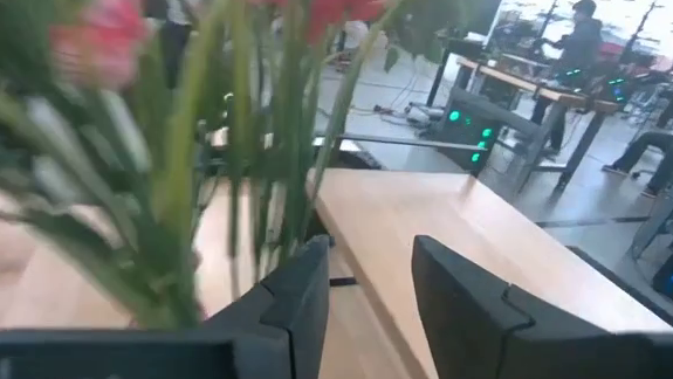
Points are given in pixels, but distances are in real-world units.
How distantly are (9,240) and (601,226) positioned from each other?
11.461 feet

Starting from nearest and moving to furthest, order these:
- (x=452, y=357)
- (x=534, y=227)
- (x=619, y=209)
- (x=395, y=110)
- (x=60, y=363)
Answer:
(x=60, y=363) → (x=452, y=357) → (x=534, y=227) → (x=619, y=209) → (x=395, y=110)

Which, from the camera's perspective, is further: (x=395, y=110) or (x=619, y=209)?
(x=395, y=110)

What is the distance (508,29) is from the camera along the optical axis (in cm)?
355.3

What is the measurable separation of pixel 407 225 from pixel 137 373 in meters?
0.264

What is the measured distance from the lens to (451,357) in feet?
0.265

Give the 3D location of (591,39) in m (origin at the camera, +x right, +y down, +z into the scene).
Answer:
(2.214, -1.305, 3.310)

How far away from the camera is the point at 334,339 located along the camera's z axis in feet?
1.187

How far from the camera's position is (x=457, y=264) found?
8.5cm

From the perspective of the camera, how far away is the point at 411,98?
413.7cm

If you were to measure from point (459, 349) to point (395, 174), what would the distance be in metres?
0.299

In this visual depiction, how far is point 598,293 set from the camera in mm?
268

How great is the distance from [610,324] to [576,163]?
374.9 cm

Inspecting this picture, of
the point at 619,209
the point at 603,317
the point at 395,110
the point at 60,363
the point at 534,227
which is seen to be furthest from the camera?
the point at 395,110

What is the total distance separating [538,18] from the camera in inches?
134.79

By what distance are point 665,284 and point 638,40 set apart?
7.170 feet

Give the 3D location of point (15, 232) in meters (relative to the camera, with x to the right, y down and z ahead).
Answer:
(-0.327, 0.044, 0.381)

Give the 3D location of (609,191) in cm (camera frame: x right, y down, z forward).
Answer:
(261.5, 1.8, 365.1)

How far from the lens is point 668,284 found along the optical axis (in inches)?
88.00

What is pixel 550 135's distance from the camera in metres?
3.209

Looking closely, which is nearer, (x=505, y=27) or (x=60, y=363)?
(x=60, y=363)

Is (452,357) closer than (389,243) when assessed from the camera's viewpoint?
Yes

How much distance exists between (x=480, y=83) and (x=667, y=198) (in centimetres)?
181.4
